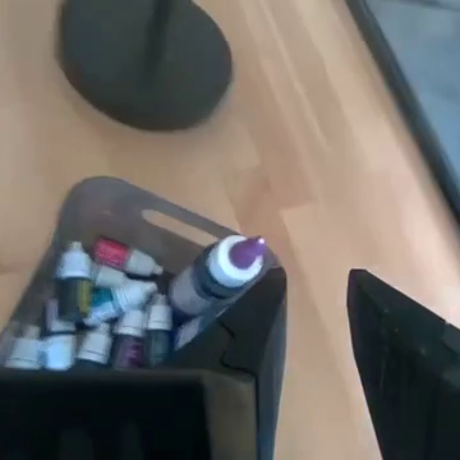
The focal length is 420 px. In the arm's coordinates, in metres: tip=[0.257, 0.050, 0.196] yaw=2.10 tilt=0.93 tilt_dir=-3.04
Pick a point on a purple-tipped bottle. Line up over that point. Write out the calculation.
Purple-tipped bottle: pixel (222, 271)
Where the gripper would land: (134, 379)
Error right in the image ≈ 0.020 m
Error up in the image ≈ 0.048 m
Image right, in the arm's axes = (cos(yaw), sin(yaw)) = (cos(2.10), sin(2.10)) = (-0.505, 0.863)
Image up, in the arm's axes = (-sin(yaw), cos(yaw)) = (-0.863, -0.505)
Move = error right × image right + error up × image up = 0.020 × (-0.505, 0.863) + 0.048 × (-0.863, -0.505) = (-0.052, -0.007) m
Target = tip + move = (0.257, 0.050) + (-0.052, -0.007) = (0.205, 0.043) m
Distance to move = √((-0.052)² + (-0.007)²) = 0.052 m
Lined up already (within 0.02 m)? 0.052 ≥ 0.02, so no
